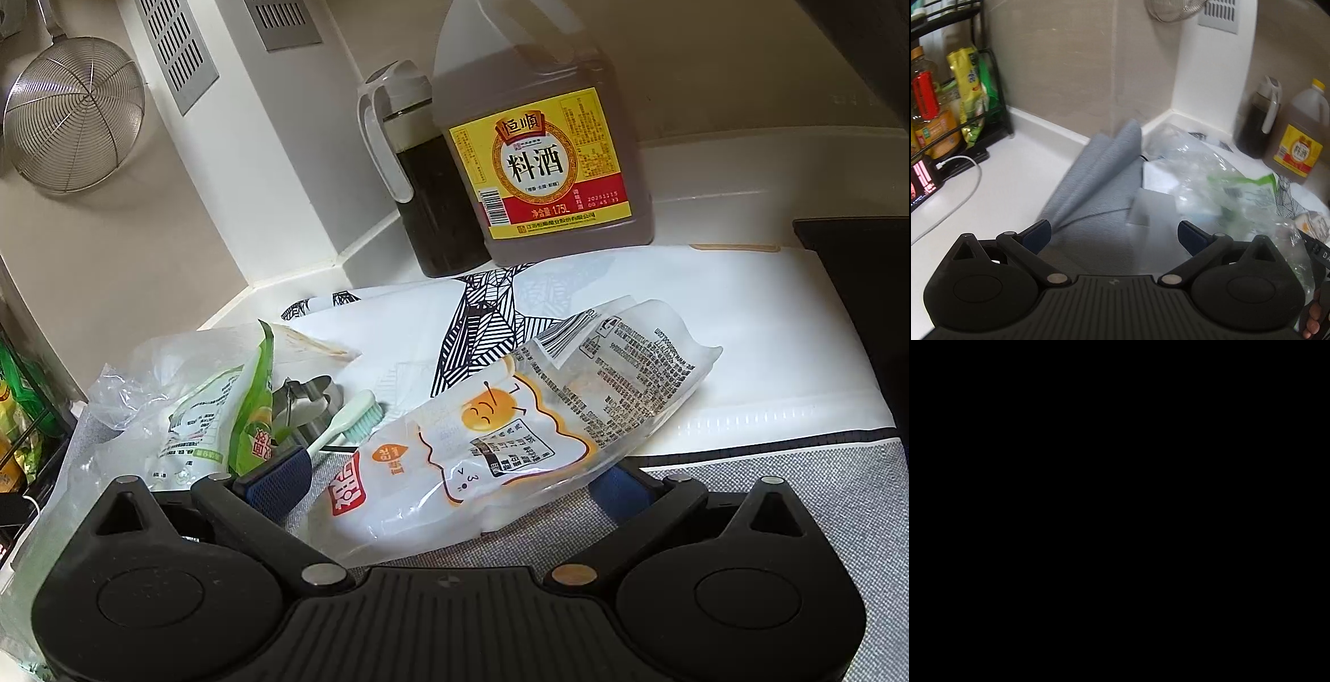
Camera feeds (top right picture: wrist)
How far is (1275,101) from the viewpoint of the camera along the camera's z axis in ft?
0.927

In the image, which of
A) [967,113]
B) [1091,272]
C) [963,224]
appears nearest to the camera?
[1091,272]

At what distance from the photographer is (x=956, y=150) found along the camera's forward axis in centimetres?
31.2

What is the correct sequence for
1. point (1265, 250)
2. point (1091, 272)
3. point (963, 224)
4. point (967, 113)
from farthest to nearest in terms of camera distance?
point (967, 113) → point (963, 224) → point (1091, 272) → point (1265, 250)

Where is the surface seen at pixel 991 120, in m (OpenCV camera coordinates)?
(-0.288, -0.125, 0.368)

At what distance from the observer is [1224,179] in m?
0.237

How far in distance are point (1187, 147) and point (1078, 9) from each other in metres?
0.244

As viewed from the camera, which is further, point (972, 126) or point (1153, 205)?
point (972, 126)

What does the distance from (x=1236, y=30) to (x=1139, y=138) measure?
0.952 ft

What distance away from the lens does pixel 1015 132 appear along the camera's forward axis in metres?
0.426

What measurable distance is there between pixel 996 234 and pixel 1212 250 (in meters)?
0.268

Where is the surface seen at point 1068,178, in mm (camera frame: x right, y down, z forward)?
(-61, 5, 242)

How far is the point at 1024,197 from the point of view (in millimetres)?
283

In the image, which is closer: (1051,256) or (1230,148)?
(1051,256)

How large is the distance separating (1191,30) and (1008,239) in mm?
429

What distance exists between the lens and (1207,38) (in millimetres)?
281

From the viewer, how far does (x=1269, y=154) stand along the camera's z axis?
36.3 centimetres

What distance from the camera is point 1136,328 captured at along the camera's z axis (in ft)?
0.125

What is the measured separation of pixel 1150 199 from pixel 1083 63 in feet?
0.628

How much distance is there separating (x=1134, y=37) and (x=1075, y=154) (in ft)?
0.680

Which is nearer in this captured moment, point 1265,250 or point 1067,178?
point 1265,250

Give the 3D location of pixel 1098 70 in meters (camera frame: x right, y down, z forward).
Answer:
(-0.023, -0.131, 0.220)

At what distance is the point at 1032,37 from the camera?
24.2 cm
